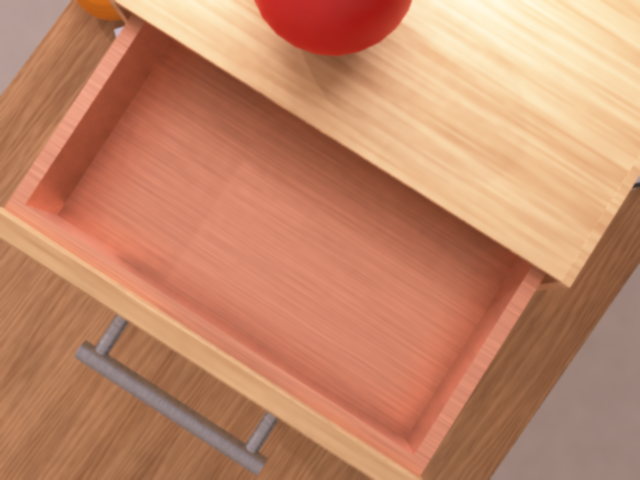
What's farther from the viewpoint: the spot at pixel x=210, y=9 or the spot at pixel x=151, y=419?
the spot at pixel x=151, y=419
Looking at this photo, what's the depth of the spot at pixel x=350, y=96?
approximately 18.9 inches
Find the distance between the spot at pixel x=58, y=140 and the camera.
approximately 19.7 inches
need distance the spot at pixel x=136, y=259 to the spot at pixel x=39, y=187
approximately 3.0 inches
